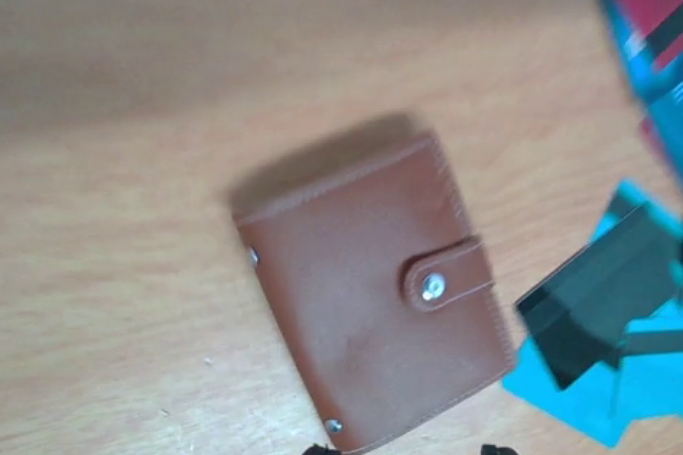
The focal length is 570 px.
[request] Not the length, the width: how wide is the brown stitched leather-like card holder at (374, 273)?
[reply] 8.3 cm
